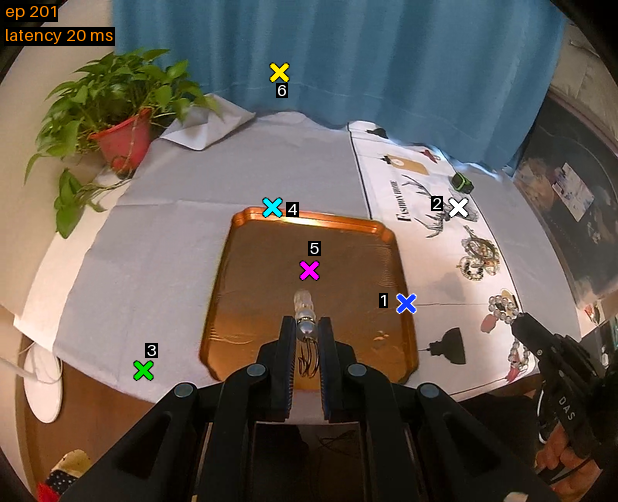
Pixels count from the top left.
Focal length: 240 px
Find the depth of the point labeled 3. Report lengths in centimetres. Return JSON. {"estimate_cm": 21.8}
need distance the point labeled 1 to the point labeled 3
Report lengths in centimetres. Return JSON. {"estimate_cm": 35.1}
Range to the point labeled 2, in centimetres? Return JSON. {"estimate_cm": 46.3}
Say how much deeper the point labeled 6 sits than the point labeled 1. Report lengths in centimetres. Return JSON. {"estimate_cm": 16.9}
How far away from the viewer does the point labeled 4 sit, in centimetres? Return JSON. {"estimate_cm": 38.9}
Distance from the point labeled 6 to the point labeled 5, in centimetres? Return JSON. {"estimate_cm": 52.6}
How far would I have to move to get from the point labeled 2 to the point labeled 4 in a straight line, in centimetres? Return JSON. {"estimate_cm": 41.8}
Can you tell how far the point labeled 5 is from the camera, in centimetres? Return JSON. {"estimate_cm": 32.5}
